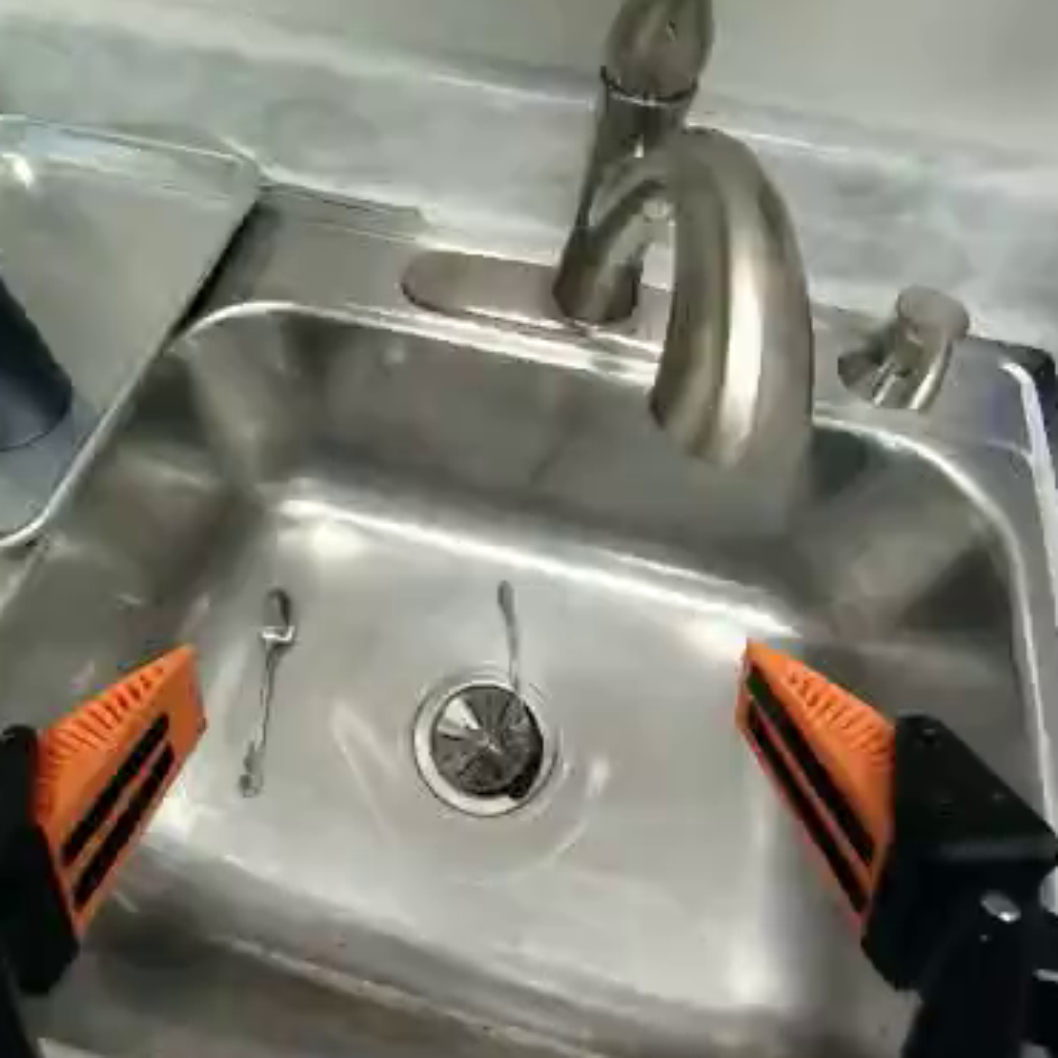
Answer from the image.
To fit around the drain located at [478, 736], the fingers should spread eleven centimetres.
